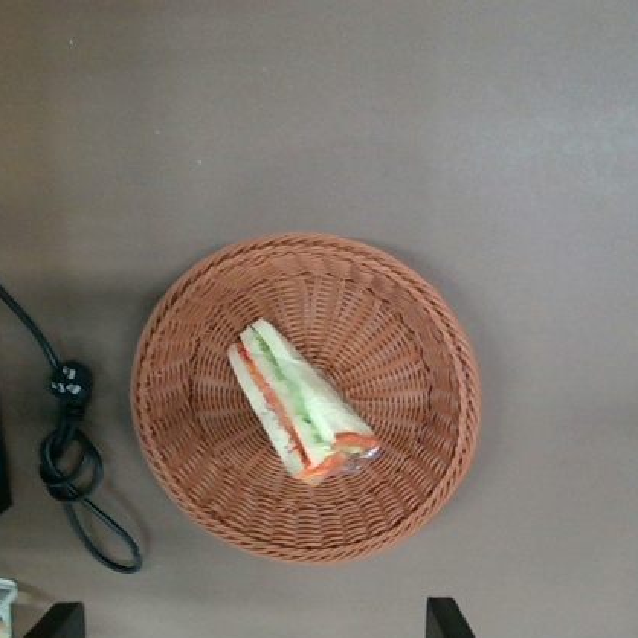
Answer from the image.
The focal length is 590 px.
1. Does a 3 inches opening suffice to grasp the sandwich at (298, 402) across its width? Write 1 for yes and 0 for no.
1
2. Does a 5 inches opening suffice to grasp the basket at (191, 457) across its width? Write 1 for yes and 0 for no.
0
3. Which one's further back, the sandwich at (298, 402) or the basket at (191, 457)? Answer in a sentence.
The basket is further.
4. Say how far the sandwich at (298, 402) is from the basket at (191, 457). Tell me briefly.
5.5 inches or so.
